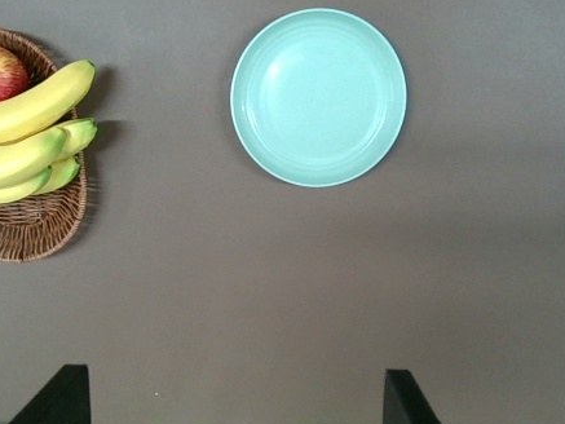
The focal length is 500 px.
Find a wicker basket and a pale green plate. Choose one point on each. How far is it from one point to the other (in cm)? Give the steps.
Wicker basket: pixel (7, 235), depth ≈ 63.3 cm
Pale green plate: pixel (317, 97), depth ≈ 58.8 cm
Offset in the image plane ≈ 42.3 cm
Depth offset = 63.3 - 58.8 = 4.5 cm
Total distance = √(offset in the image plane² + depth offset²) = √(42.3² + 4.5²) = 42.5 cm
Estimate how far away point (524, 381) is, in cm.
68.1
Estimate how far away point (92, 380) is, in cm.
70.3
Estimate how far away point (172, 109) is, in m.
0.60
